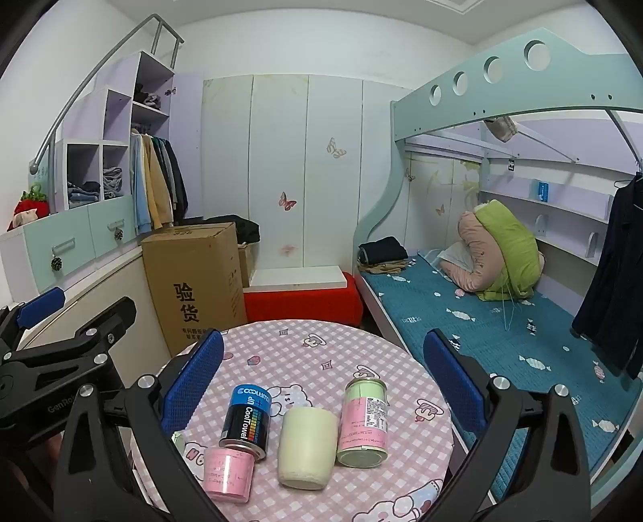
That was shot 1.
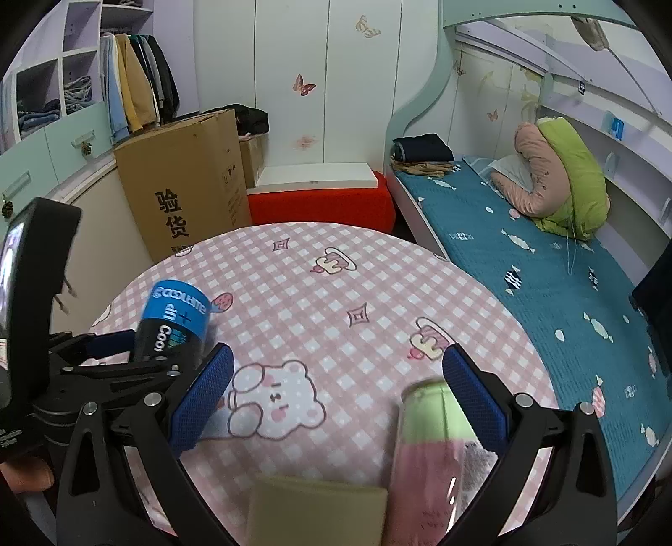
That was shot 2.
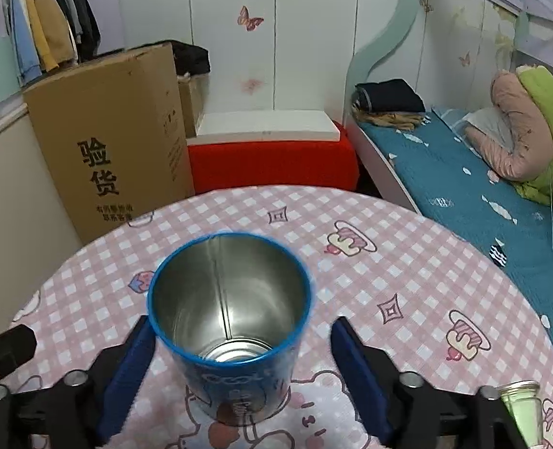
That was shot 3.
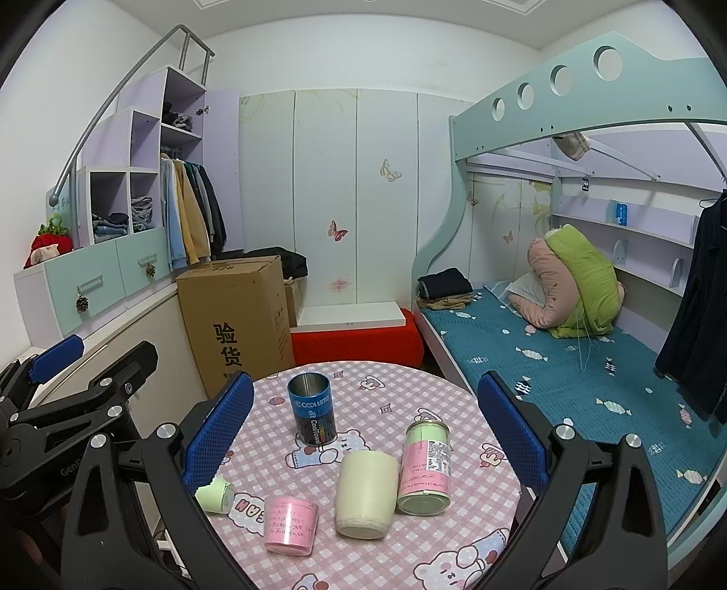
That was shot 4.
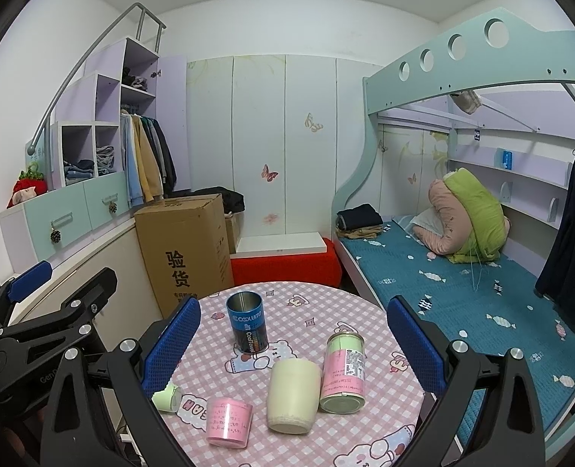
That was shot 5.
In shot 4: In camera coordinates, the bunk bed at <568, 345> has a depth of 1.14 m.
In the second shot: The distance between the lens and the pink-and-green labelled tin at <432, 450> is 0.11 m.
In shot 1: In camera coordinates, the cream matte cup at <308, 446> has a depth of 0.24 m.
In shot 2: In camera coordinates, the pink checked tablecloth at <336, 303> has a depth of 0.28 m.
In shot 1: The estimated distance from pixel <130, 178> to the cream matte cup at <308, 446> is 1.44 m.
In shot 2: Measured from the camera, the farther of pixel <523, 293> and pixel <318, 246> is pixel <523, 293>.
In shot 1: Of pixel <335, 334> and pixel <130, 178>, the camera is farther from pixel <130, 178>.
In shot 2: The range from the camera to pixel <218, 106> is 1.16 m.
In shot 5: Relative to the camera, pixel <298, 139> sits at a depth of 1.66 m.
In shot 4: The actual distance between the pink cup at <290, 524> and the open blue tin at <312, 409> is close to 0.18 m.
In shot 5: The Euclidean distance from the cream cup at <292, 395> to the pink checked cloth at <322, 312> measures 0.28 m.
